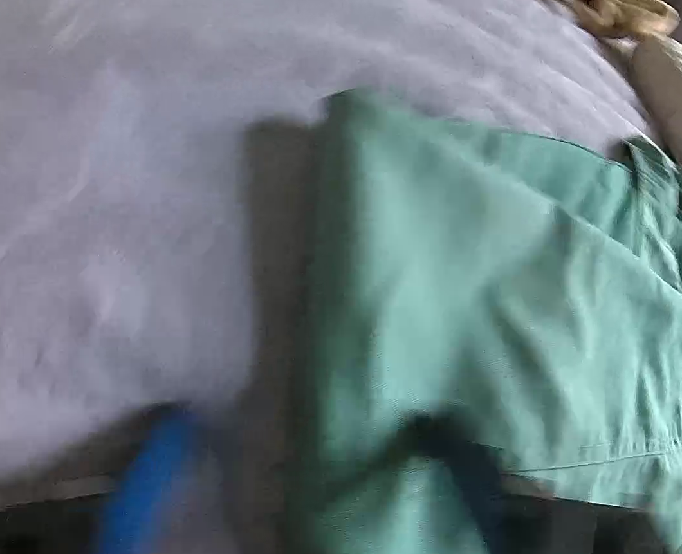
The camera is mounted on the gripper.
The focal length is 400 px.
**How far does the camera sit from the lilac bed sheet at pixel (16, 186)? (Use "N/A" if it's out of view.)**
Approx. 9.1 centimeters

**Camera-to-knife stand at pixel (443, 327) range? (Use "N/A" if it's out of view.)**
N/A

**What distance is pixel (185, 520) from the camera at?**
Approx. 8.6 centimeters

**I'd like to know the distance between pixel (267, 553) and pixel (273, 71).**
Approx. 16.7 centimeters

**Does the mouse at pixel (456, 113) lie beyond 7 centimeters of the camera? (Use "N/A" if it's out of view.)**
N/A

